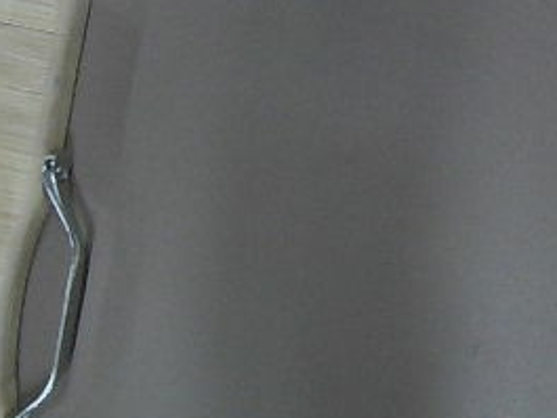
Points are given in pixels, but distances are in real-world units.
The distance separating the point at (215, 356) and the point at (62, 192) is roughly 0.084 m.
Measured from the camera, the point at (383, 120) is 0.354 m away.
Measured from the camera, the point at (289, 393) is 0.376 m away.
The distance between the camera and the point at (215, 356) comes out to 0.380 m.
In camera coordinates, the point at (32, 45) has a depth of 0.361 m.
